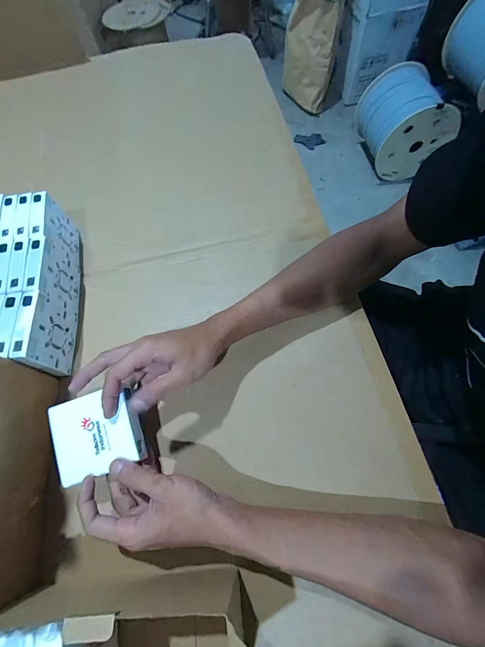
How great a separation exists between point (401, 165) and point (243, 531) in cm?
163.9

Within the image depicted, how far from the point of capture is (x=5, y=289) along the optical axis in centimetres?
36.3

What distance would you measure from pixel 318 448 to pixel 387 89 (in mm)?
1618

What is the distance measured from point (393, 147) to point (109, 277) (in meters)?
1.434

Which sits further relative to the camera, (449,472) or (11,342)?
(449,472)

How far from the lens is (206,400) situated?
378mm

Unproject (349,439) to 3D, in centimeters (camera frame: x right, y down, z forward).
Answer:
(13.0, 14.2, 35.6)

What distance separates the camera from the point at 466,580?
0.782 feet

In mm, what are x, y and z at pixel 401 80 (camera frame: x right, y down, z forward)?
(698, -1064, 1278)

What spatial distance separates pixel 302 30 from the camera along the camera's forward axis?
143.6cm

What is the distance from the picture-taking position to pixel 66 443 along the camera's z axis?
1.028 ft

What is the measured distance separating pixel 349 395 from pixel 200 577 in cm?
25.7

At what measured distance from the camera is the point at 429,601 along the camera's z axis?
0.763 ft

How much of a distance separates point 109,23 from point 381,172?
1667 mm

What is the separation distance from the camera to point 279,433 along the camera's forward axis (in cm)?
36.7

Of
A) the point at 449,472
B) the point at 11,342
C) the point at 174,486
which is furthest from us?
the point at 449,472

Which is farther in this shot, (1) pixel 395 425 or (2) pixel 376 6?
(2) pixel 376 6

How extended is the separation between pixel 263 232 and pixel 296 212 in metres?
0.068

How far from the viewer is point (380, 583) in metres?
0.243

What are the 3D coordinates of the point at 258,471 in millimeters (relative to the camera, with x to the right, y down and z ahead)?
(19, 175, 345)

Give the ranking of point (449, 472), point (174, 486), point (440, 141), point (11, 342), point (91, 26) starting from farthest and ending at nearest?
point (91, 26), point (440, 141), point (449, 472), point (11, 342), point (174, 486)

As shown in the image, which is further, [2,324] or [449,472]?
[449,472]

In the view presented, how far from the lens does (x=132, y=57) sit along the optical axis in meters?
0.711
